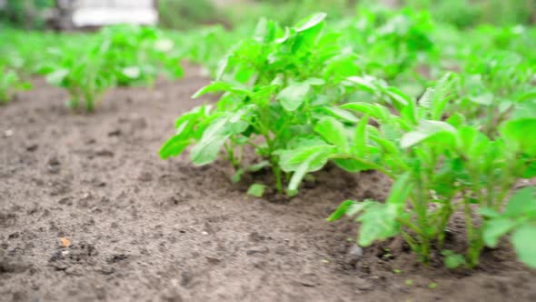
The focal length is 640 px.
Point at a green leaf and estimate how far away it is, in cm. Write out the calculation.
Location: (221, 88)
Edge pixels: (192, 95), (250, 91)
Span in the image = sqrt((250 - 192)^2 + (95 - 91)^2) = 58 px
True span: about 9.5 cm
Depth = focal length * true span / span in the image = 640 * 9.5 / 58 = 104.8 cm
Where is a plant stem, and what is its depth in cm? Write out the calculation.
Location: (471, 236)
Edge pixels: (466, 199), (473, 266)
Span in the image = sqrt((473 - 466)^2 + (266 - 199)^2) = 67 px
True span: about 9.7 cm
Depth = focal length * true span / span in the image = 640 * 9.7 / 67 = 92.7 cm
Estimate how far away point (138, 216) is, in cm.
113.1
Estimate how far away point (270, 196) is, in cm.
122.0
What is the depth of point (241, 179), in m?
1.291
